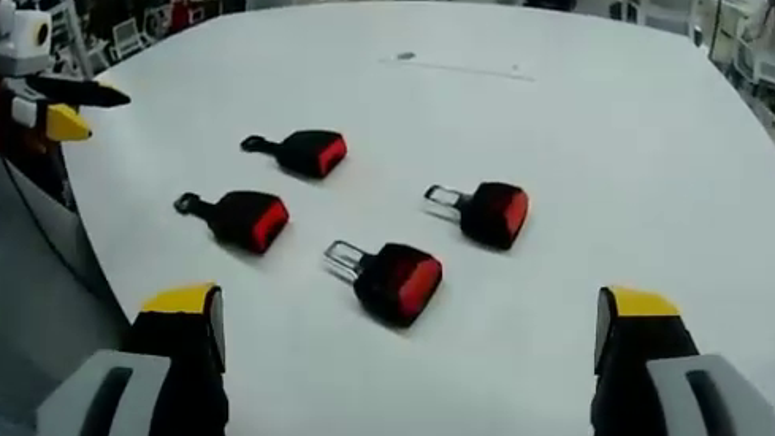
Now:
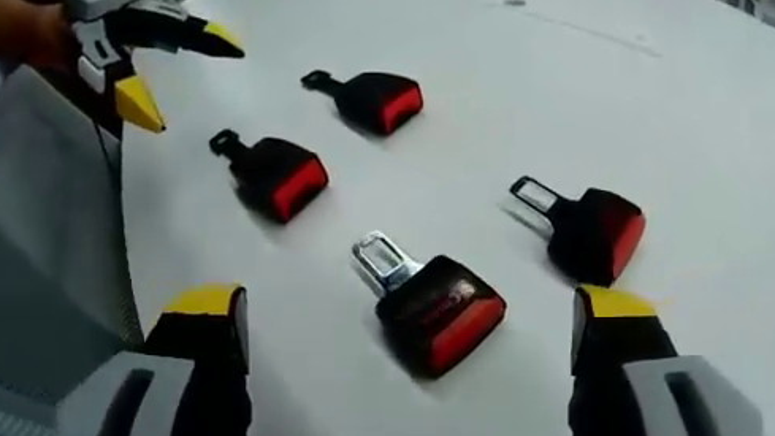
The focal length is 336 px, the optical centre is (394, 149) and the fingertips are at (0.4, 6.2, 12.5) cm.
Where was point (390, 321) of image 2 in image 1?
[365, 294]
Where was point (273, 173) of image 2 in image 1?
[245, 217]
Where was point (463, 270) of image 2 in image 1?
[407, 248]
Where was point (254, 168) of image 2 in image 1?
[226, 217]
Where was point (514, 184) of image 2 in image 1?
[426, 192]
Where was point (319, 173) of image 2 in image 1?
[282, 211]
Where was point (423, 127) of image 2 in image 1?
[350, 168]
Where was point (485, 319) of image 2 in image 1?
[432, 275]
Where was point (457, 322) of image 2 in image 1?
[411, 278]
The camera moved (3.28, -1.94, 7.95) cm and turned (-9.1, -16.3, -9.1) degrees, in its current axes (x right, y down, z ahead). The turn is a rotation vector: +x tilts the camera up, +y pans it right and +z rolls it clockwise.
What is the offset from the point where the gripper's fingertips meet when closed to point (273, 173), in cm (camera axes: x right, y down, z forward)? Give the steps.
Match in image 1: (245, 217)
Lens distortion: too large to triangulate
Estimated depth ~ 21.8 cm
Right of the camera ~ -8.3 cm
Down from the camera ~ 1.6 cm
Offset = (right, down, depth) - fingertips = (-8.3, 1.6, 21.8) - (0.4, 6.2, 12.5) = (-8.7, -4.6, 9.3) cm
Is that point where the fingertips would close? no
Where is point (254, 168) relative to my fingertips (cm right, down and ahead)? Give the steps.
Match in image 1: (226, 217)
Lens distortion: too large to triangulate
Estimated depth ~ 22.8 cm
Right of the camera ~ -10.2 cm
Down from the camera ~ 1.4 cm
Offset = (right, down, depth) - fingertips = (-10.2, 1.4, 22.8) - (0.4, 6.2, 12.5) = (-10.6, -4.8, 10.3) cm
Is that point where the fingertips would close? no
